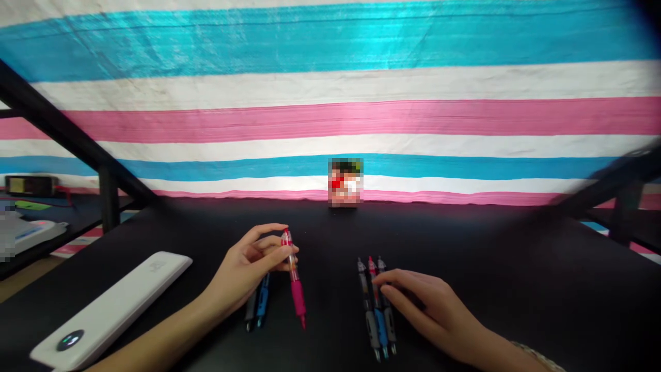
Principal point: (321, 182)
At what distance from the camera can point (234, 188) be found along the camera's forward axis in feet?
1.39

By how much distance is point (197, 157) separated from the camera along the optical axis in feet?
1.10

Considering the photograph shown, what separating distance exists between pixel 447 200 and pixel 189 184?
0.69m

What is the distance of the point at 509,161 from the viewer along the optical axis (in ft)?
1.09

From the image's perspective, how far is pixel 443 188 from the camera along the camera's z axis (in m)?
0.40

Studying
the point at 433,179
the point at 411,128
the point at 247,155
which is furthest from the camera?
the point at 433,179

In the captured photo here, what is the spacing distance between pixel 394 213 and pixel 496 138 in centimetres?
28.1

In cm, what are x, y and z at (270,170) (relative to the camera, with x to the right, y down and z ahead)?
(-12.5, -3.9, 38.8)

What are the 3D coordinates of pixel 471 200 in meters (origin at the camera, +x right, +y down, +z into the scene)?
(0.396, 0.062, 0.419)

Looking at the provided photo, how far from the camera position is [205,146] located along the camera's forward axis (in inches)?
12.25

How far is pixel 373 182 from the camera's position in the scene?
1.352 feet

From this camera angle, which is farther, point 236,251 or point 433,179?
point 433,179

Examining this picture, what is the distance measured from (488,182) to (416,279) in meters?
0.37

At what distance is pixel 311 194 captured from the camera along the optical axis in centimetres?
43.9

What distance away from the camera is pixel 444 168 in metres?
0.37

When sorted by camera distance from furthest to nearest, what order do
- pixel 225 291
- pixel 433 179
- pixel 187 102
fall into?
pixel 433 179
pixel 187 102
pixel 225 291

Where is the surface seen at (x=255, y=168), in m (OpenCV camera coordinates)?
(-0.159, -0.043, 0.378)

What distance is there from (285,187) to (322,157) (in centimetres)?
14.7

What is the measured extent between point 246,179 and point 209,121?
0.18m

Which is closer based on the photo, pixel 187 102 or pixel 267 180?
pixel 187 102

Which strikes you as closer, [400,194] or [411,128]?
[411,128]

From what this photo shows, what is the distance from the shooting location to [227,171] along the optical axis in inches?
14.73

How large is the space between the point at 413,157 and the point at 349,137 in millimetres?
155
